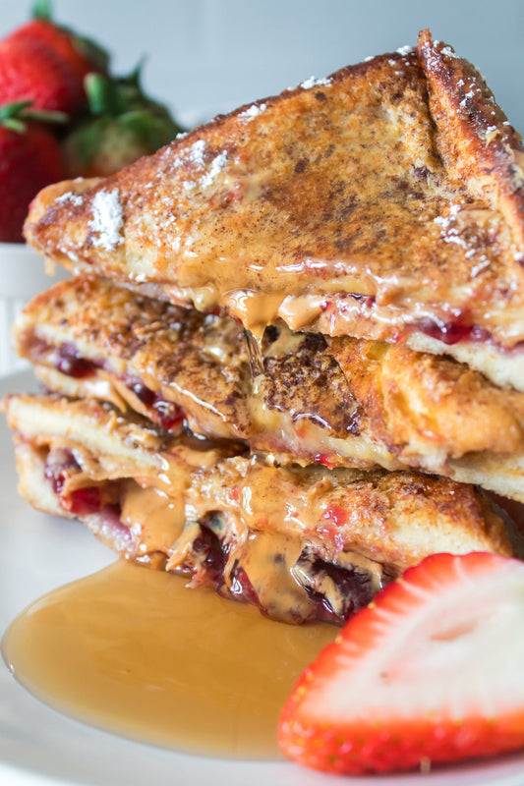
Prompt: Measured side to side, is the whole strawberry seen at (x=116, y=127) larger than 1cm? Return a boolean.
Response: True

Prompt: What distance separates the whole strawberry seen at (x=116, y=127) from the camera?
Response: 33.5cm.

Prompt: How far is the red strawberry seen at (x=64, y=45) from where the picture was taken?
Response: 35.1cm.

